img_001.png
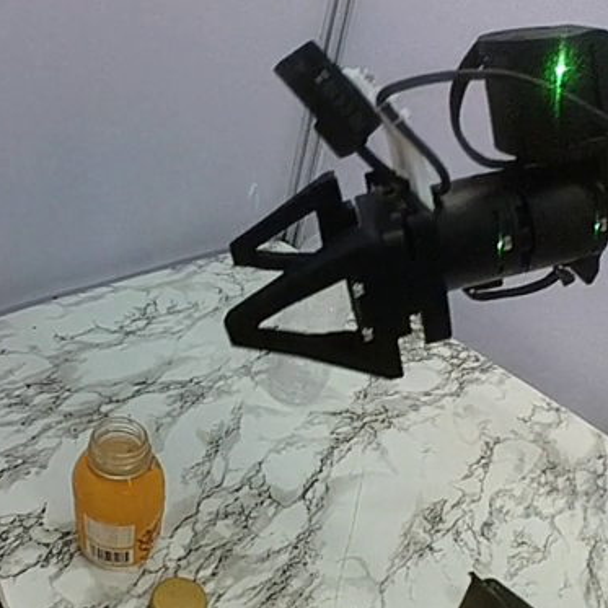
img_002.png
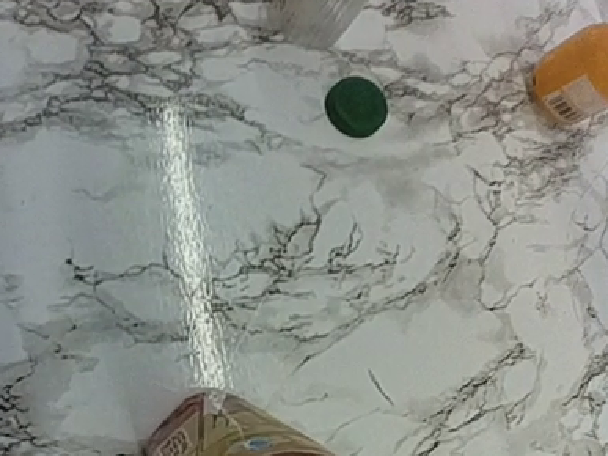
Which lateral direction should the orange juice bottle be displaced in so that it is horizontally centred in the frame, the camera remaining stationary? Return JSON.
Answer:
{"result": "left"}
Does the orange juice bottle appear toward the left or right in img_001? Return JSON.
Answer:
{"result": "left"}
